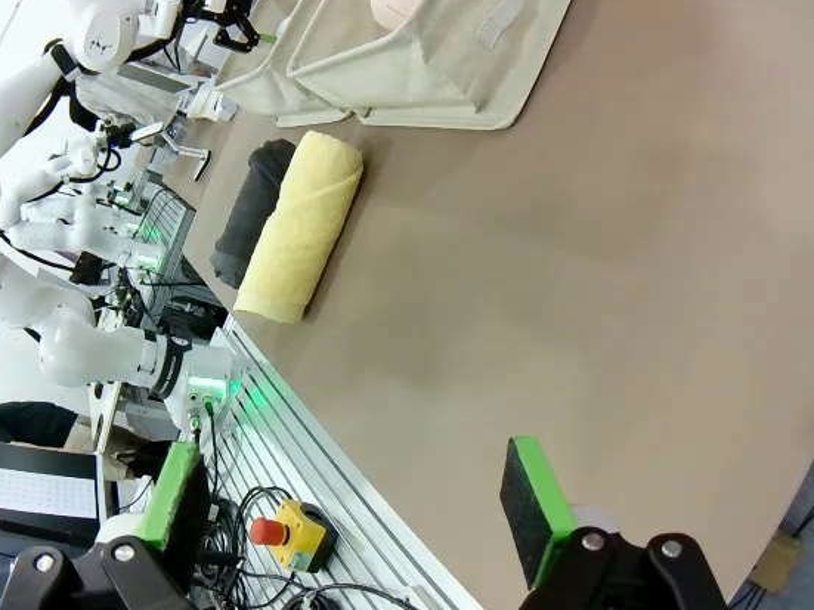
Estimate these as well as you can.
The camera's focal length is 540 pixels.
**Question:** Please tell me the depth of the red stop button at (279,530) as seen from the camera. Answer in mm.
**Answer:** 658 millimeters

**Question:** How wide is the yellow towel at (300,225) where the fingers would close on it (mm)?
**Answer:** 80 millimeters

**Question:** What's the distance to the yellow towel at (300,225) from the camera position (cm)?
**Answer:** 56.5 centimeters

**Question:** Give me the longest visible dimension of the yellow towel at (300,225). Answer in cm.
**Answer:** 20.9 centimeters

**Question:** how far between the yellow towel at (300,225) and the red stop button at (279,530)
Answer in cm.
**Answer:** 39.4 centimeters

